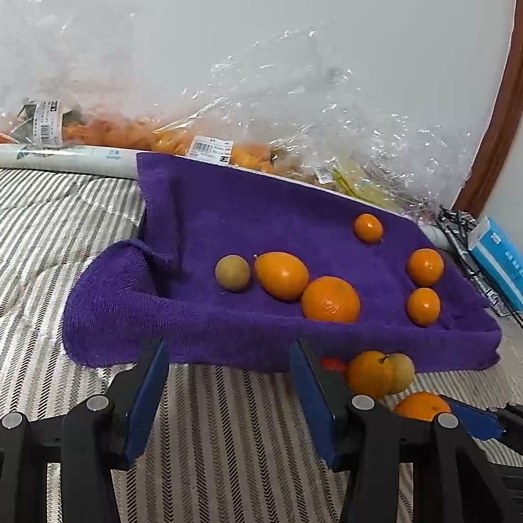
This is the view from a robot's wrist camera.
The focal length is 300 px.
[request] Does the smooth orange fruit seen at (328, 298) sit sideways between the small yellow-green fruit seen at (233, 271) and the image's left edge?
A: yes
B: no
[reply] B
[request] Which side of the small yellow-green fruit seen at (233, 271) needs a block so the smooth orange fruit seen at (328, 298) can't slide sideways into it, left or right, from the camera's view?
A: left
B: right
[reply] B
[request] Pulling the purple towel seen at (154, 284) to centre it in the picture: is the leading edge its right or left side?
A: right
B: left
[reply] A
